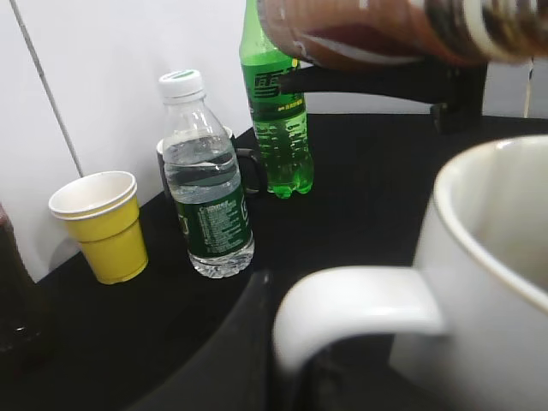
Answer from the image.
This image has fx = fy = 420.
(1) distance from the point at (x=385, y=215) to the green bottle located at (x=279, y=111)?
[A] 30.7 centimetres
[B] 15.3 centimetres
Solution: [B]
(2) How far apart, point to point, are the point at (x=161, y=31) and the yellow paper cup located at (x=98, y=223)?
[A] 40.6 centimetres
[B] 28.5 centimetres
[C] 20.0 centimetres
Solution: [B]
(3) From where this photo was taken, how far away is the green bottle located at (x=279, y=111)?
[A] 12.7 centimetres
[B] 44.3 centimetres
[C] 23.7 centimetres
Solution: [B]
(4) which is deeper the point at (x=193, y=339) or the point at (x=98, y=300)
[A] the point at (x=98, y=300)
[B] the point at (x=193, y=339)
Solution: [A]
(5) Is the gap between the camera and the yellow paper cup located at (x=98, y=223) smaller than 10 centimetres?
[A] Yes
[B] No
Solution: [B]
